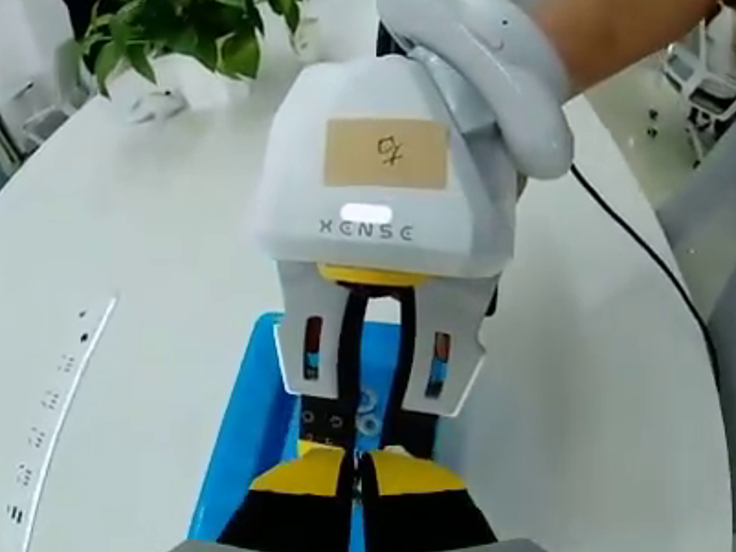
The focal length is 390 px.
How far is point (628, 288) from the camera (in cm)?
29.0
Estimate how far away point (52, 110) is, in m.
1.597
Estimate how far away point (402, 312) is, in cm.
15.5
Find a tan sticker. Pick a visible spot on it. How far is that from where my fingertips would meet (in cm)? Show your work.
Where the fingertips would meet: at (366, 459), depth ≈ 11.6 cm
Tan sticker: at (402, 154), depth ≈ 7.6 cm
Ahead = object depth − fingertip depth = 7.6 − 11.6 = -4.0 cm
Right of the fingertips ≈ 0.6 cm
Down from the fingertips ≈ -8.4 cm
Distance = √(ahead² + right² + down²) = √((-4.0)² + 0.6² + (-8.4)²) = 9.3 cm
